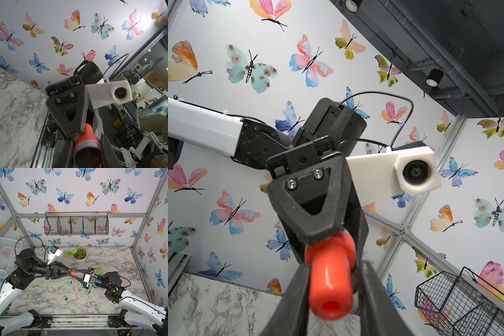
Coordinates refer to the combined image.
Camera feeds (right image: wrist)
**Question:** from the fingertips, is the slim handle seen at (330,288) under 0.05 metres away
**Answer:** yep

